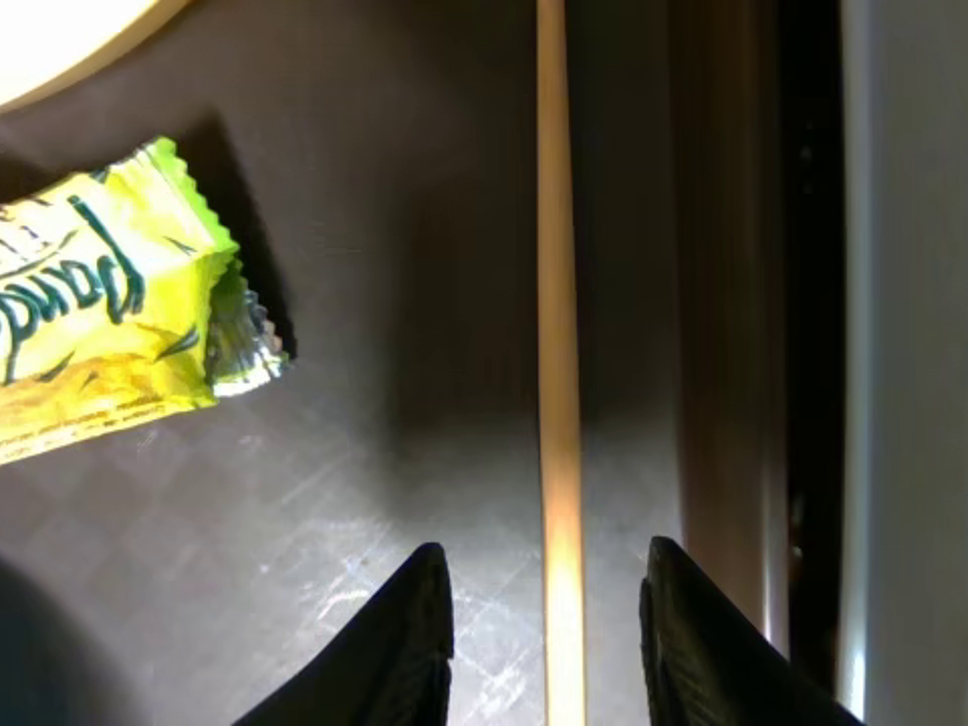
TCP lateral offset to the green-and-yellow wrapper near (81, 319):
left 8 centimeters
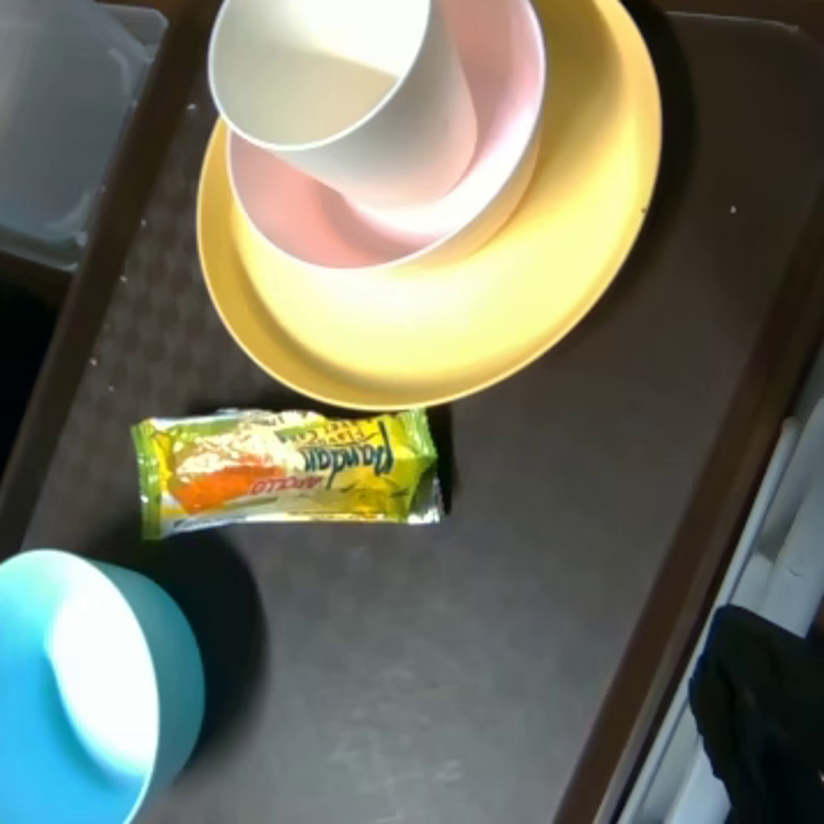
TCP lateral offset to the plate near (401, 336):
right 3 centimeters
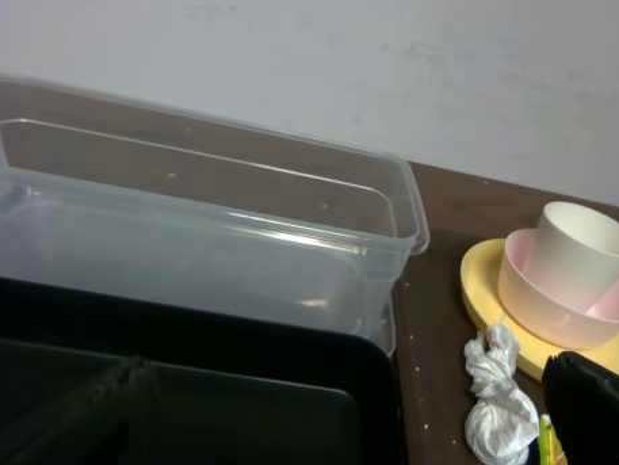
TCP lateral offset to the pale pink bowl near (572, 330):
right 17 centimeters
